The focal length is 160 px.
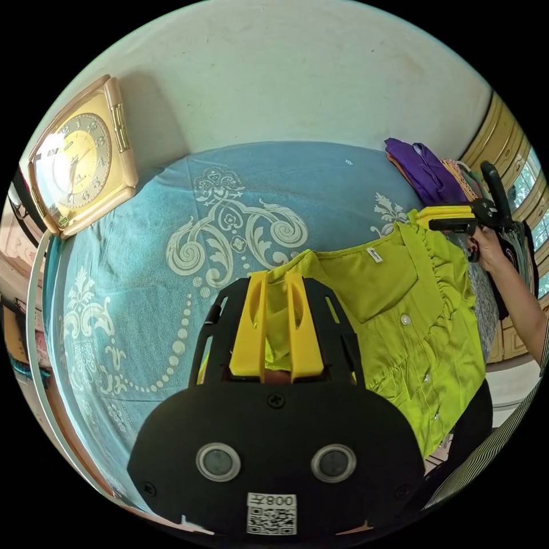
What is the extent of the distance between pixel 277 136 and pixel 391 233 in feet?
1.634

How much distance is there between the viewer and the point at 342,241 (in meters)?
0.318

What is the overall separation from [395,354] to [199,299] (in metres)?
0.374

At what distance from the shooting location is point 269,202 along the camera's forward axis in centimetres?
33.6

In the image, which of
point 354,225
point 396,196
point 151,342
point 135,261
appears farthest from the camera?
point 396,196

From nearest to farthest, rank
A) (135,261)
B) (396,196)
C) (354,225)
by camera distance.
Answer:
(135,261), (354,225), (396,196)

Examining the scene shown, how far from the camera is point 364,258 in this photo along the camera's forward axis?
0.301 metres

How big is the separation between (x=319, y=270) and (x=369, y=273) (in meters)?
0.124

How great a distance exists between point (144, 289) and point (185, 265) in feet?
0.318

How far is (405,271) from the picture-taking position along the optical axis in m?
0.304

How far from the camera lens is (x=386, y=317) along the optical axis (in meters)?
0.262

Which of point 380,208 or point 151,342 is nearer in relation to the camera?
point 151,342

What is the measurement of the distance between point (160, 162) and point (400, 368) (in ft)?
2.792

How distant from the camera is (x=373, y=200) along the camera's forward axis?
37.8 cm

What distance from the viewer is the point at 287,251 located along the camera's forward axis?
29.8cm

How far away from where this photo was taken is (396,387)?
0.213m

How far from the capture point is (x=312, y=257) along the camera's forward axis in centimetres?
25.3

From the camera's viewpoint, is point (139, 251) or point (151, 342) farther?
point (139, 251)

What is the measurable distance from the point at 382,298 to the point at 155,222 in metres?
0.519

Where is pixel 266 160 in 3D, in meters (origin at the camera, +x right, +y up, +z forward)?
(-0.030, 0.347, 0.392)

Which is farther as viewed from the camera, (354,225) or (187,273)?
(354,225)

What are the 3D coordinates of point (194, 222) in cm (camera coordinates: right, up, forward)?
(-17.5, 12.3, 30.2)

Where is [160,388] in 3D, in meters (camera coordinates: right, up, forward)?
(-0.196, -0.181, 0.191)
